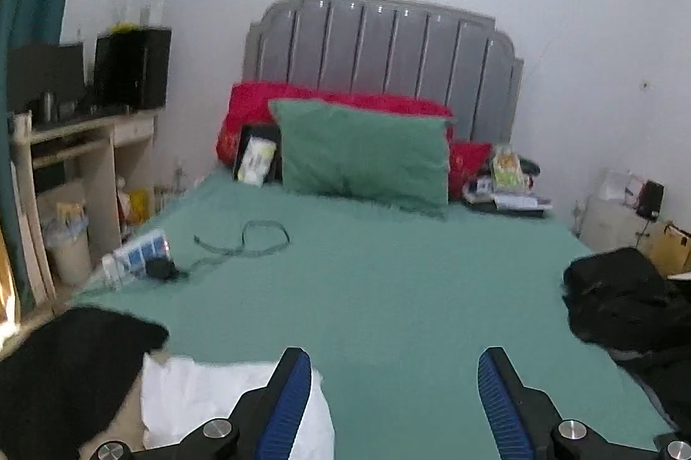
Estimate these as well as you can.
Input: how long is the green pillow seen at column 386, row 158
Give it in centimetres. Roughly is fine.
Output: 62 centimetres
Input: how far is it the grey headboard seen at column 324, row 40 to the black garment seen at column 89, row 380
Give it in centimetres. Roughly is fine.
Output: 183 centimetres
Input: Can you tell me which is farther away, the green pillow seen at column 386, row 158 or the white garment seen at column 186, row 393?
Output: the green pillow
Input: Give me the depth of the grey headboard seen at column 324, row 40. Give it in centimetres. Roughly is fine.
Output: 170 centimetres
